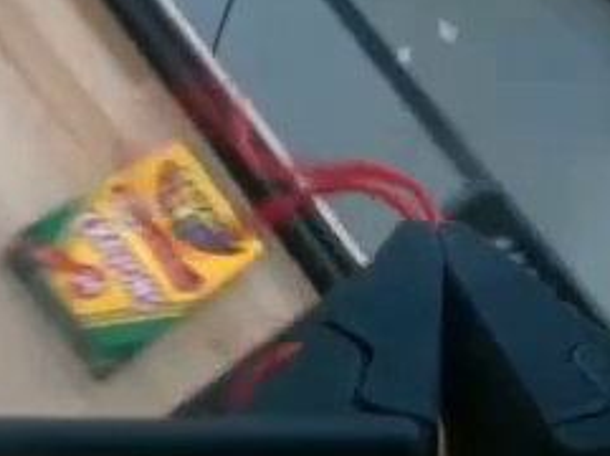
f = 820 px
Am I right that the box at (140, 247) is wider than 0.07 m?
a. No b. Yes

b

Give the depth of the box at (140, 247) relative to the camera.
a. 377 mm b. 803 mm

a

